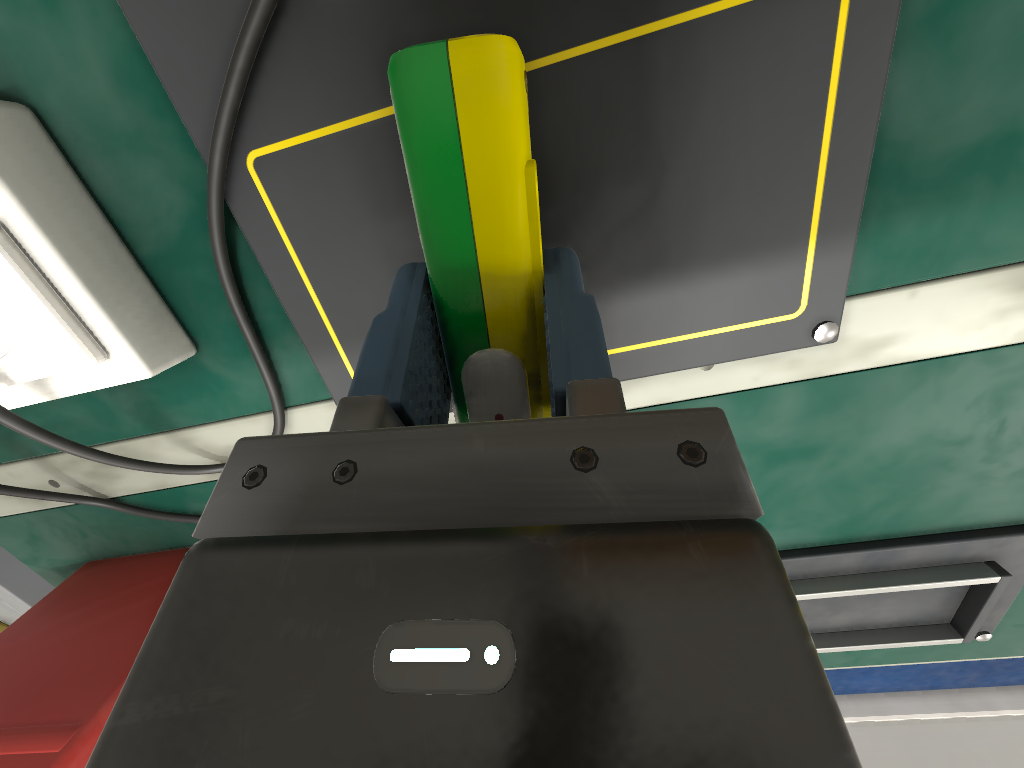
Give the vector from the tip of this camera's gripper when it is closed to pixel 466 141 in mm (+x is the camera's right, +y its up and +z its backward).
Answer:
(-4, 29, 41)

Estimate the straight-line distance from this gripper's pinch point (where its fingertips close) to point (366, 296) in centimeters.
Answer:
7.4

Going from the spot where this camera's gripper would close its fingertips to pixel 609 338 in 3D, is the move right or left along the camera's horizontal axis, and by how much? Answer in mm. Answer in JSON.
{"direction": "right", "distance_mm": 52}

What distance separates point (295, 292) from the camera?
0.558ft

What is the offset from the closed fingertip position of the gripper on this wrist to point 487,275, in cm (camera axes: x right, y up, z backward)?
(0.0, 0.1, 2.7)

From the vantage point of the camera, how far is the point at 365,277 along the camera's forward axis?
0.543ft

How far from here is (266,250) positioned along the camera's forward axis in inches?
6.36

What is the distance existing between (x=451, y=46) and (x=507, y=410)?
0.298 feet

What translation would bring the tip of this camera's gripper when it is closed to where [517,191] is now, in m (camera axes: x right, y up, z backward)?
(0.008, 0.019, 0.035)

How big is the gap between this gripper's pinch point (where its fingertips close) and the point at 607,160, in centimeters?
7.1

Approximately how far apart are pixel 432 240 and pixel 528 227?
0.084 ft

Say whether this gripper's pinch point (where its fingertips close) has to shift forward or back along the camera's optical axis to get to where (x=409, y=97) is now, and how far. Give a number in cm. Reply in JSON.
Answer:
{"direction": "back", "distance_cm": 4.3}

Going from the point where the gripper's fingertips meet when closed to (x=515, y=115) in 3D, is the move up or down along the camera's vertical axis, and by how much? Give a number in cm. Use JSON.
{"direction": "up", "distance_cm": 3.4}

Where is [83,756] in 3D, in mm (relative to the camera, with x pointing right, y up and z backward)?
(-195, -169, -168)

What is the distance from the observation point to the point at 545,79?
0.129m

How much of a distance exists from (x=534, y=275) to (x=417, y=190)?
0.121ft

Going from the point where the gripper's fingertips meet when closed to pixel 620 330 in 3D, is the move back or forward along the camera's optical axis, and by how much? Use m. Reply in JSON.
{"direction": "forward", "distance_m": 0.044}

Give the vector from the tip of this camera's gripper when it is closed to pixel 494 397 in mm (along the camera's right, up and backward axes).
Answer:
(1, -33, 12)

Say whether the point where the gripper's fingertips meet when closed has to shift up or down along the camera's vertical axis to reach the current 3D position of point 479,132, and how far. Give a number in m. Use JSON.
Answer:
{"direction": "up", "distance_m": 0.030}

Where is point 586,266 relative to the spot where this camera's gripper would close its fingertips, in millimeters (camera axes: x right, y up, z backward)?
(38, 22, -31)
